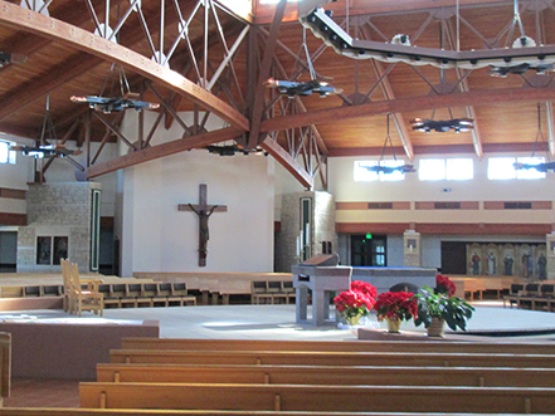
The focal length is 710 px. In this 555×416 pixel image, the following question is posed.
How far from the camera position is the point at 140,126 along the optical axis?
20.4 meters

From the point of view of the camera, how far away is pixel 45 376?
7839mm

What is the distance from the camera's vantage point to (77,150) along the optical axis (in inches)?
710

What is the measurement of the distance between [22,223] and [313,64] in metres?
10.3

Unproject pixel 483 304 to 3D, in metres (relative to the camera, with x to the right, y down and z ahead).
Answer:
(5.03, 2.35, 18.16)

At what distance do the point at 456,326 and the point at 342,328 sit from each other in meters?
3.04

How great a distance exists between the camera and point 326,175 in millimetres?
25696

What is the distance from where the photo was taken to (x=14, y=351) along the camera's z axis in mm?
7916

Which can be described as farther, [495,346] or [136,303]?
[136,303]

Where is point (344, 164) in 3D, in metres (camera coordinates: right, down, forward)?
(2.34, -1.58, 25.54)

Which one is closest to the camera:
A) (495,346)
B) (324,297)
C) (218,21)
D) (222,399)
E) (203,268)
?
(222,399)

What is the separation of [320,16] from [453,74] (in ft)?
44.5

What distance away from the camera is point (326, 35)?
7.71 m

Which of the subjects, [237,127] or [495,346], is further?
[237,127]

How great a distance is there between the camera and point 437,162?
24656 millimetres

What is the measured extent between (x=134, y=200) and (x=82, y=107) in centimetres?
342

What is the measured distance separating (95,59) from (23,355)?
12.0m

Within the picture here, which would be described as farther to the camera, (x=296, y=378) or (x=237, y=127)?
(x=237, y=127)

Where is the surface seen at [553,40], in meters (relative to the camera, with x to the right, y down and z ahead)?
(6.96, -4.26, 18.45)

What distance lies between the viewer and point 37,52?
56.5 feet

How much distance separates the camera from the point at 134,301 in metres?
16.6

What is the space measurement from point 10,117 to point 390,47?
15532 millimetres

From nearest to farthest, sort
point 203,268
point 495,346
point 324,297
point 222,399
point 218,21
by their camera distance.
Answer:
point 222,399 → point 495,346 → point 324,297 → point 218,21 → point 203,268
